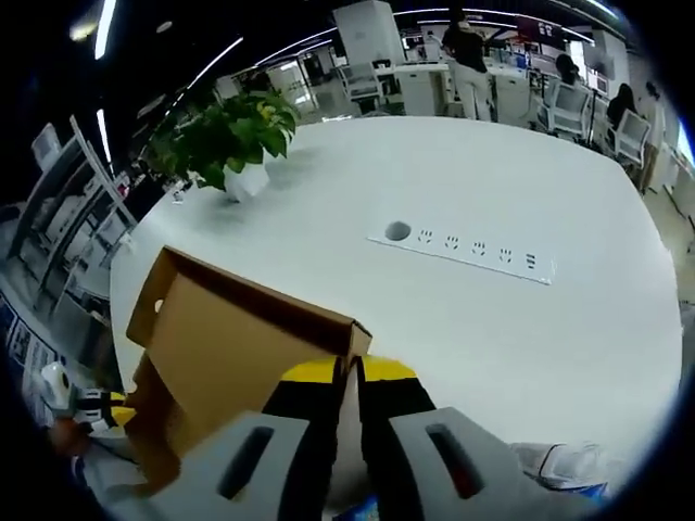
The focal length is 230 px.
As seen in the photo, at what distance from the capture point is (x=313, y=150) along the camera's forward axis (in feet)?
2.34

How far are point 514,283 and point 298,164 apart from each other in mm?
649

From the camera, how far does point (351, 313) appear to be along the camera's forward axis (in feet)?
0.95

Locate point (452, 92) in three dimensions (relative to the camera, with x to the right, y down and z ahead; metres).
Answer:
(1.290, -2.044, 2.093)

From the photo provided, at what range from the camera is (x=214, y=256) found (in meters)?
0.47

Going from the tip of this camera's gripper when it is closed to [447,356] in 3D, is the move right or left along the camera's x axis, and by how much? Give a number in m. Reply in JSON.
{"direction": "right", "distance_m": 0.099}

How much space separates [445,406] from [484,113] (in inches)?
97.86

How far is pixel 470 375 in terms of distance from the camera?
198mm

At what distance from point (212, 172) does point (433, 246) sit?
469mm

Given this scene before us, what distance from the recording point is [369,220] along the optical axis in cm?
39.7

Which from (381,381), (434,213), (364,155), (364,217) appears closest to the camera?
(381,381)

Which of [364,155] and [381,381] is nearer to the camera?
[381,381]

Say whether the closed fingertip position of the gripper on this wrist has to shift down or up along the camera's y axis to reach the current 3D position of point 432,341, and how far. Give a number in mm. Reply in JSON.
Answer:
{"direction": "down", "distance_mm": 42}

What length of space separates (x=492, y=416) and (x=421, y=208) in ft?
1.10

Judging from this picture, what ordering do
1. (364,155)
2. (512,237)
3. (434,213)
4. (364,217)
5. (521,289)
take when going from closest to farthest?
(521,289) < (512,237) < (434,213) < (364,217) < (364,155)

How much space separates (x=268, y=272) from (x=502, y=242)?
0.39m

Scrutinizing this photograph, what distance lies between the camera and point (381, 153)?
56.0 cm

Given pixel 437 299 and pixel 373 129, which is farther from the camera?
pixel 373 129

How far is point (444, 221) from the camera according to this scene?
1.143 ft

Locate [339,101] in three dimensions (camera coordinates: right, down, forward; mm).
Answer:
(-189, -3158, 3883)

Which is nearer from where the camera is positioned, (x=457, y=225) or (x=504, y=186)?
(x=457, y=225)

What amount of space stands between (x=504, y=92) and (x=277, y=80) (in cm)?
507.8

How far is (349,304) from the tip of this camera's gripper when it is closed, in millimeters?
173

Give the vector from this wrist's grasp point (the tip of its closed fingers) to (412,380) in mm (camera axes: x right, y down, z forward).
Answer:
(15, -4, -46)

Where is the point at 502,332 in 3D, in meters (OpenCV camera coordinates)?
(0.181, 0.089, 0.215)

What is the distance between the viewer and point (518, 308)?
0.22 meters

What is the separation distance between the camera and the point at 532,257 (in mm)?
258
